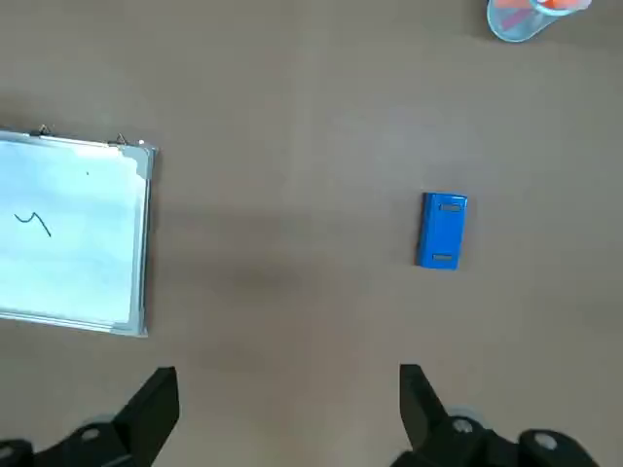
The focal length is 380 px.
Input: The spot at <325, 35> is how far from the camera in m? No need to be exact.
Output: around 0.53 metres
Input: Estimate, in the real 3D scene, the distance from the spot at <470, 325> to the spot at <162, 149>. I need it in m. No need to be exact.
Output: around 0.54 metres
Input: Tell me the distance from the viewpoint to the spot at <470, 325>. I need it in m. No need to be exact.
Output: around 0.58 metres
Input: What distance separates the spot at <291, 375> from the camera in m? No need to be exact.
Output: around 0.61 metres
